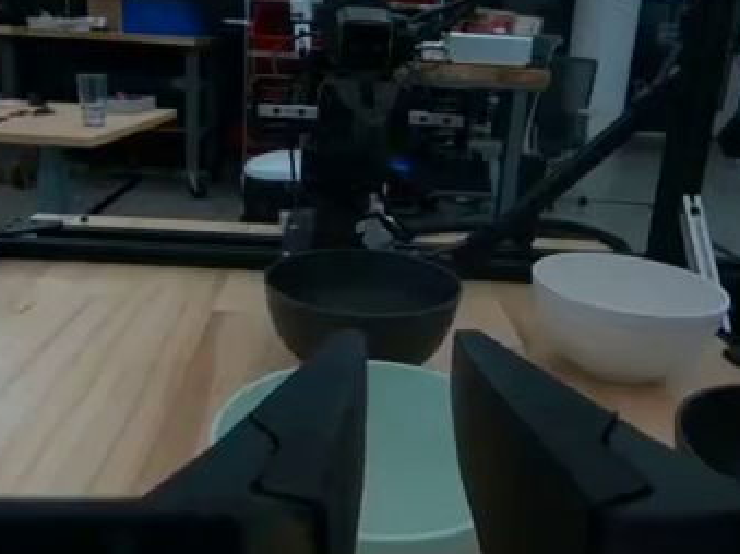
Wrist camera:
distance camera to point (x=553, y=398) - 0.08 m
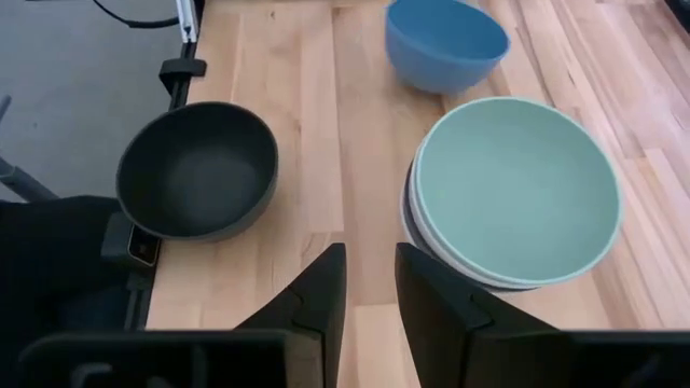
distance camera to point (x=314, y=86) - 0.46 m
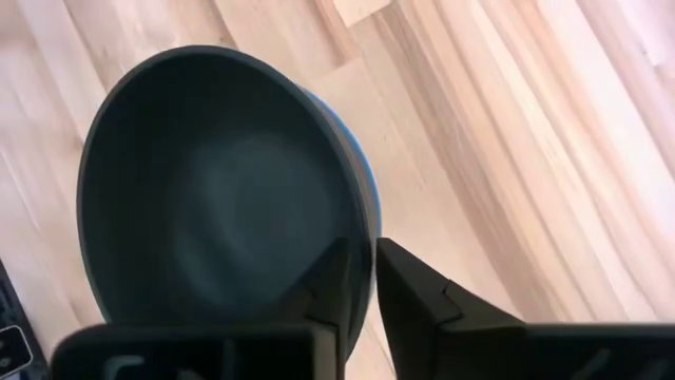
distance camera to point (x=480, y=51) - 0.27 m
